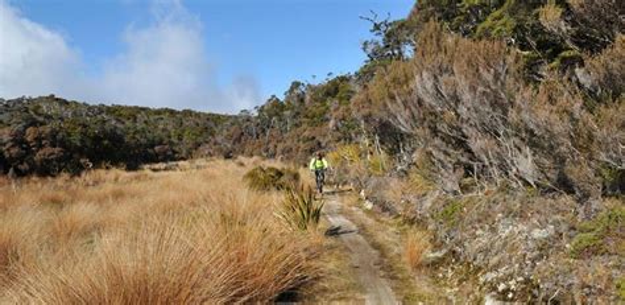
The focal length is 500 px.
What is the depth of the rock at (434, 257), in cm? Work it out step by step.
Opposite edges: (422, 260), (446, 254)
Real size ≈ 32.8 cm
Size in the image = √((446 - 422)² + (260 - 254)²) = 25 px
Distance = focal length · real size / size in the image = 500 · 32.8 / 25 = 656.0 cm
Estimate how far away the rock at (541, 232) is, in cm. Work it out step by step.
Opposite edges: (530, 235), (554, 229)
Real size ≈ 27.4 cm
Size in the image = √((554 - 530)² + (235 - 229)²) = 25 px
Distance = focal length · real size / size in the image = 500 · 27.4 / 25 = 548.0 cm
